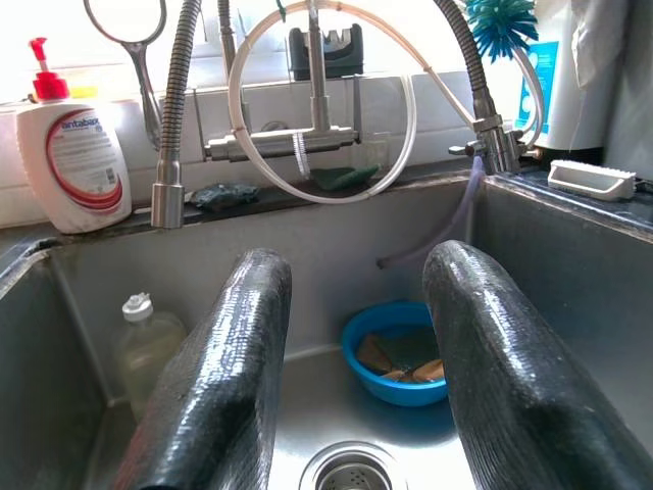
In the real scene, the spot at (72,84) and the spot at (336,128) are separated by 29.7 cm, point to point.
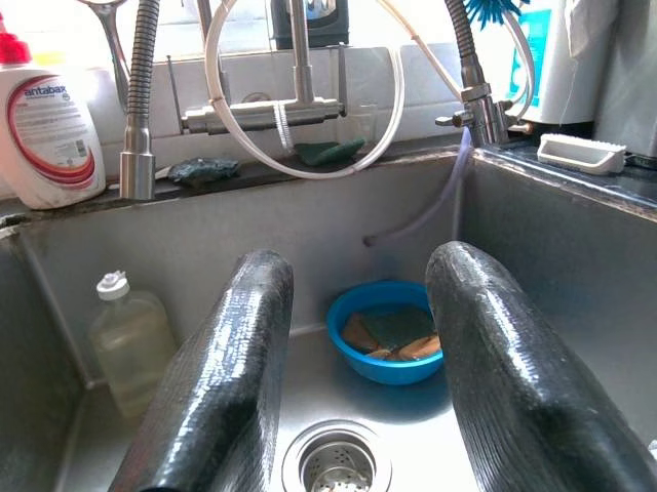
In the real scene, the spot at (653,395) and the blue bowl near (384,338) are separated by 25.7 cm, point to point.
